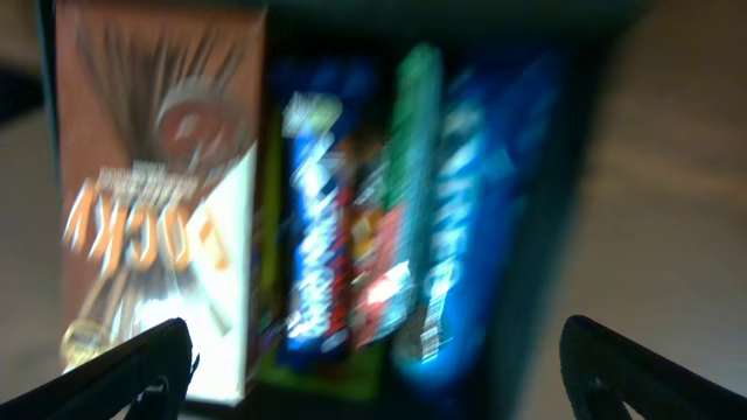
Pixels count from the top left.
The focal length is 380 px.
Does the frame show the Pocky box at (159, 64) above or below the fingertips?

above

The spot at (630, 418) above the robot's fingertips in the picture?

no

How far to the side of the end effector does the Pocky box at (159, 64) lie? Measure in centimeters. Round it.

left: 7

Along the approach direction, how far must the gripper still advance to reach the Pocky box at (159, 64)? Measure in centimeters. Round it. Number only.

7

